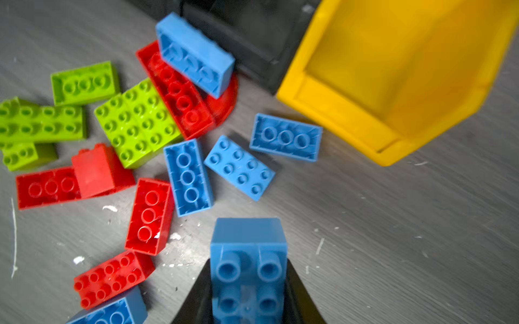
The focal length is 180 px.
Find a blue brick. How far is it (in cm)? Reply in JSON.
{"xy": [190, 52], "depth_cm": 15.0}
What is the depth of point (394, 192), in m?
0.192
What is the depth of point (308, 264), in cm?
18.9
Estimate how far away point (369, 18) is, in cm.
19.6
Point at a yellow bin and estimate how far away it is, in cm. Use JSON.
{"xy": [393, 69], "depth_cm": 19.5}
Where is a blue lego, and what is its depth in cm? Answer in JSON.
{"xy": [228, 160], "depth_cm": 17.7}
